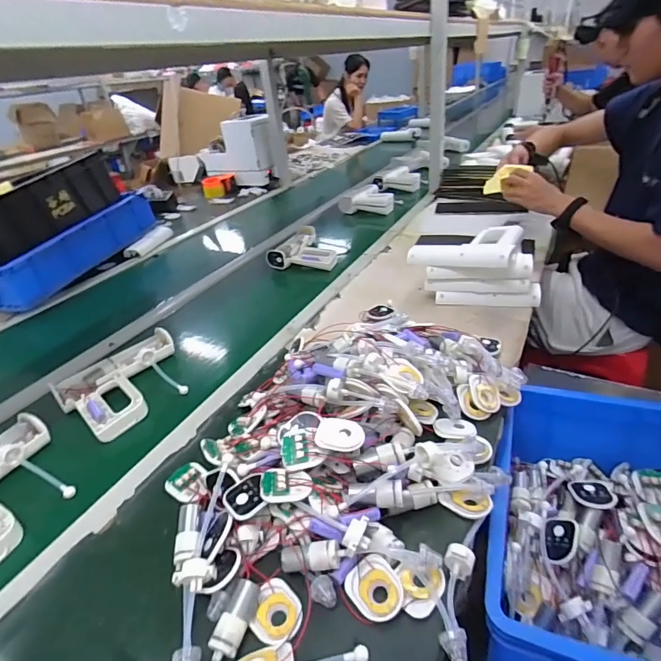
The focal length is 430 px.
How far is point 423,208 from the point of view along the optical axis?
142.1 cm

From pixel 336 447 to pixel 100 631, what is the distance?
0.29 metres

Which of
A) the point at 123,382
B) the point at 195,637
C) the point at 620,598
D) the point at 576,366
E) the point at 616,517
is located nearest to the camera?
the point at 195,637

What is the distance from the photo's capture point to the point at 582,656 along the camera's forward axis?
1.413 feet

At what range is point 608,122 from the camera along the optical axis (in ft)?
3.69

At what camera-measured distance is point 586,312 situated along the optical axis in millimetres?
1084

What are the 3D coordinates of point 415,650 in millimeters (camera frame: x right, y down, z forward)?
(78, 294, 392)

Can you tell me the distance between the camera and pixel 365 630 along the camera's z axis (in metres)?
0.41

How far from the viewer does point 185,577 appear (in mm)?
428

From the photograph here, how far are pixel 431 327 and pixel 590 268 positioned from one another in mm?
650

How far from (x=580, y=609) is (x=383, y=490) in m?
0.28

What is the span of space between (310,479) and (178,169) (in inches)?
73.92

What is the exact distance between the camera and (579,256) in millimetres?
1154

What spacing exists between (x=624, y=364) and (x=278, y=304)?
94.8 centimetres

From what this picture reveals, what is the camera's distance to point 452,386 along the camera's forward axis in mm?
660

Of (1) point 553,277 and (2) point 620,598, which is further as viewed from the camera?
(1) point 553,277

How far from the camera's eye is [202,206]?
1.80m

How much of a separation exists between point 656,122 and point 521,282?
0.50 metres

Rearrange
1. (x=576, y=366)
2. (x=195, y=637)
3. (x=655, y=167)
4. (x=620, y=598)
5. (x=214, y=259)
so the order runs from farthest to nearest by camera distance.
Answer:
(x=214, y=259)
(x=576, y=366)
(x=655, y=167)
(x=620, y=598)
(x=195, y=637)

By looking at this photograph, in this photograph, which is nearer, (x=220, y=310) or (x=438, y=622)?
(x=438, y=622)

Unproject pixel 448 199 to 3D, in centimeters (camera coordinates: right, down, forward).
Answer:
(40.0, -44.3, 144.6)

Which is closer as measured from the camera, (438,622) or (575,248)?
(438,622)

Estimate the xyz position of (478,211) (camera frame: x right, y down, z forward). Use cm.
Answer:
(45.1, -36.5, 130.1)
